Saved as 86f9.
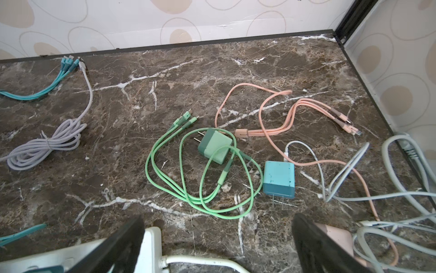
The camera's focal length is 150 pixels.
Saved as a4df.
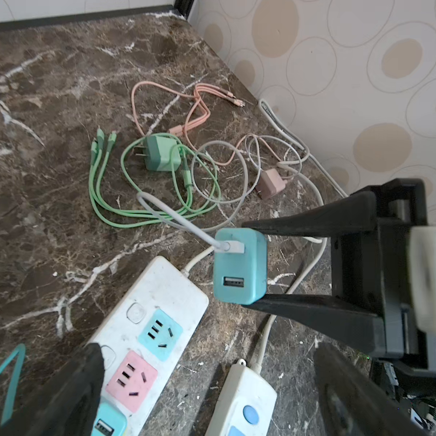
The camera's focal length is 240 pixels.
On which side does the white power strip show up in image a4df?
Left
